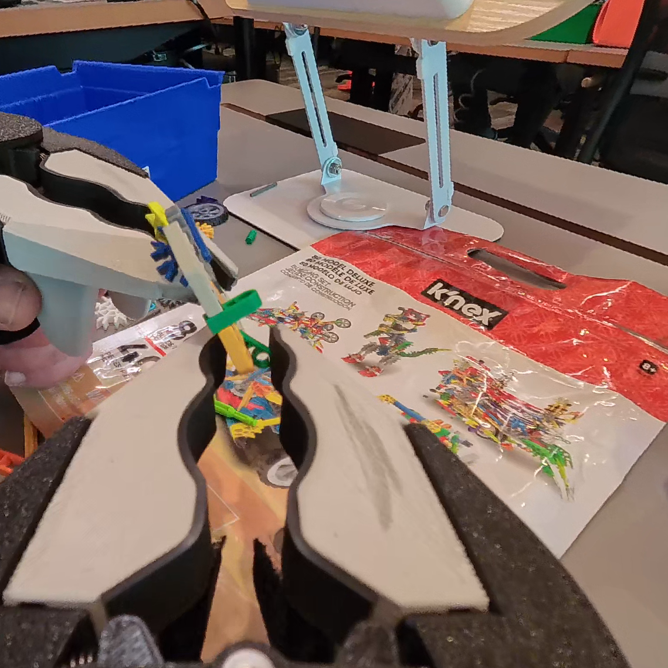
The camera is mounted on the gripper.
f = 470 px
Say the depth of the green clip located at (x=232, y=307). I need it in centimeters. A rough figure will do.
about 12 centimeters

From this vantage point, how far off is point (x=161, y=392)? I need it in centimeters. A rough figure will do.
about 10 centimeters

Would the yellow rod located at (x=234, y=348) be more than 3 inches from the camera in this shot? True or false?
true

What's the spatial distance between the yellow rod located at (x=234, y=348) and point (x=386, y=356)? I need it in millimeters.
about 176 millimeters

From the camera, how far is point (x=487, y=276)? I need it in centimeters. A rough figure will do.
about 36 centimeters

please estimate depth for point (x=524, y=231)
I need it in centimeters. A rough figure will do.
about 45 centimeters

